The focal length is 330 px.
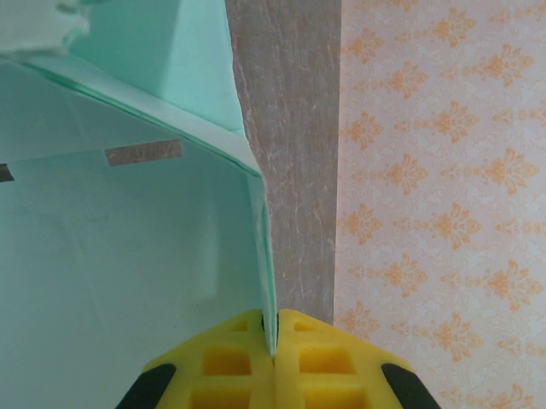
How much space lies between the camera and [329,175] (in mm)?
477

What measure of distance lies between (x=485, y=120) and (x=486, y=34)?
0.401ft

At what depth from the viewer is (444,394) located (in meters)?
0.42

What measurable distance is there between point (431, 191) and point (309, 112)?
0.663 ft

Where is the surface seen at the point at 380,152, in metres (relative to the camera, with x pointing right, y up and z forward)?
(0.154, 0.074, 0.495)

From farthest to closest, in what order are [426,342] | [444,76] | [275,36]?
[444,76], [426,342], [275,36]

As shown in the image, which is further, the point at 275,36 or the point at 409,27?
the point at 409,27

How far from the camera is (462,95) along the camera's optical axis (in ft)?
1.49

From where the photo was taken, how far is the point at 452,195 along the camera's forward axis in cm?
44.4

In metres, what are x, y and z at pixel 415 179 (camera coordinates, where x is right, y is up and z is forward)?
(0.195, 0.032, 0.468)

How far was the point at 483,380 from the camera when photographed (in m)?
0.40

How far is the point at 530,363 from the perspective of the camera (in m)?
0.38

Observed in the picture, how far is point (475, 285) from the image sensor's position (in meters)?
0.42

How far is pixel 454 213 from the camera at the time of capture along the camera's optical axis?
1.442 ft

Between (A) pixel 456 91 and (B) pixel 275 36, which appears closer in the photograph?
(B) pixel 275 36

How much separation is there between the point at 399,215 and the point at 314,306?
17.7 centimetres

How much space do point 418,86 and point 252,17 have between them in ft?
0.96
